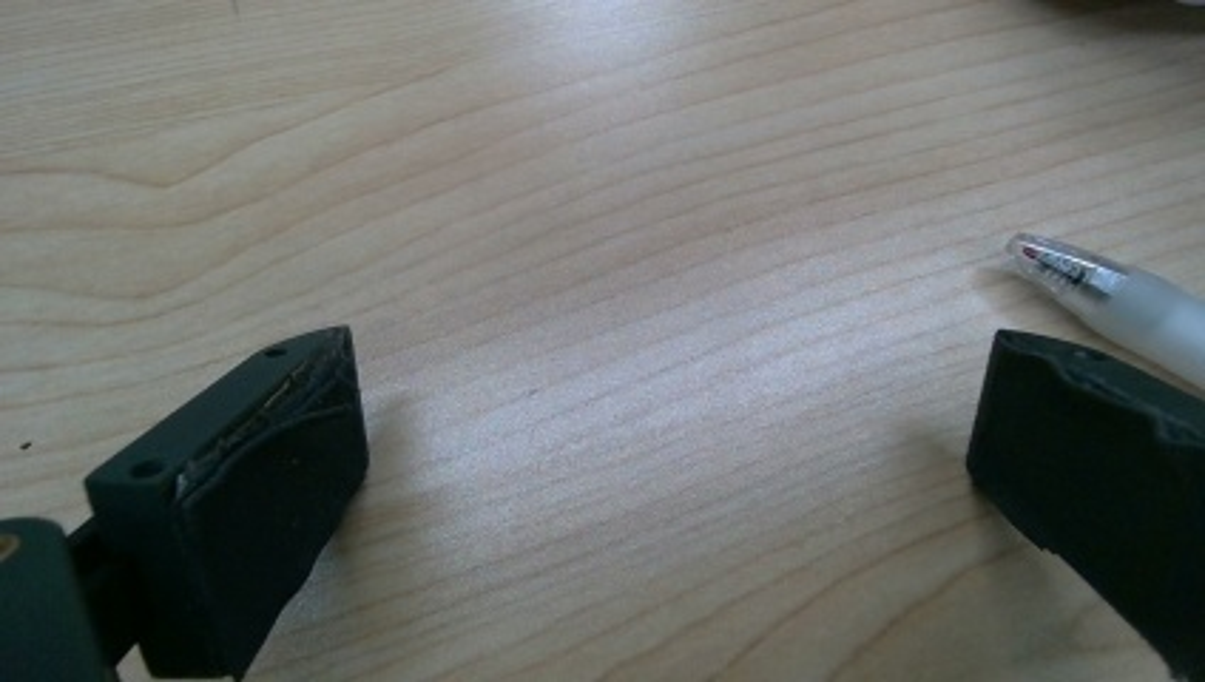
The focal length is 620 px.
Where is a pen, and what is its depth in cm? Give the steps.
Position in the image: (1124, 299)
Endpoints: (1098, 330), (1128, 269)
Apparent span = sqrt((1128 - 1098)^2 + (330 - 269)^2) = 68 px
True span ≈ 1.1 cm
Distance = focal length * true span / apparent span = 620 * 1.1 / 68 = 10.0 cm
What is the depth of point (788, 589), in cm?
8.8
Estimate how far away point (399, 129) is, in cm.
12.3
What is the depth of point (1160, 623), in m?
0.059
